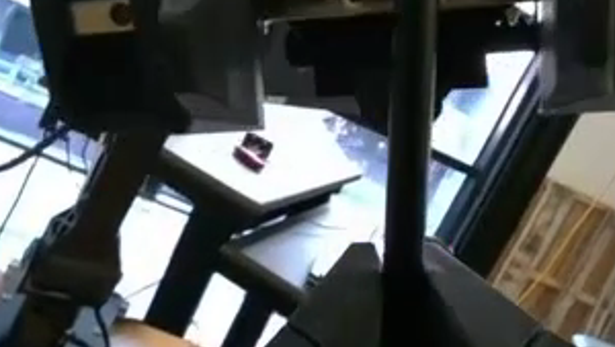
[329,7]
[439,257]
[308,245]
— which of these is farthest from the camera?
[308,245]

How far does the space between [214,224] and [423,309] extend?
0.958 m

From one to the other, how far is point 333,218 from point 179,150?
0.436 metres

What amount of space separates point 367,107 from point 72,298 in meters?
0.534

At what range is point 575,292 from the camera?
357.4cm

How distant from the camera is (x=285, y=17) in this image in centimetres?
16.4

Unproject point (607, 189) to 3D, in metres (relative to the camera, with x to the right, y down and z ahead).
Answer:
(1.536, 0.083, 3.337)

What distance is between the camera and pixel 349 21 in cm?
16.7

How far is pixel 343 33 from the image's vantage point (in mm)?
171

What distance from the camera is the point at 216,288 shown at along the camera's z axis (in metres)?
1.229

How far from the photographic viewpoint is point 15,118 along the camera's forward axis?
3.269 metres

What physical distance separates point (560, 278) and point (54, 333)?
3334mm

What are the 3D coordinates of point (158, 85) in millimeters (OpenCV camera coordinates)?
(-39, -23, 175)

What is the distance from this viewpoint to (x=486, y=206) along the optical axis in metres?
0.652

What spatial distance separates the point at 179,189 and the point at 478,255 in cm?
52.5

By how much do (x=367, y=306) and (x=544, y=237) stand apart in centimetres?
365.5

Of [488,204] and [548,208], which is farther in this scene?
[548,208]

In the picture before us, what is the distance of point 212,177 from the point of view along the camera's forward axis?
1034 mm

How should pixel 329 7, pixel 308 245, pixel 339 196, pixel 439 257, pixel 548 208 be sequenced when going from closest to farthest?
pixel 439 257
pixel 329 7
pixel 308 245
pixel 339 196
pixel 548 208

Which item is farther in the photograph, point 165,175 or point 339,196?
point 339,196

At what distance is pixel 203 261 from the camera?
1039 millimetres

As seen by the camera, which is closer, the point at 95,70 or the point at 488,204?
the point at 95,70

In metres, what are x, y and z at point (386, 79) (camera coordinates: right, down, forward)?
(0.021, -0.025, 0.178)
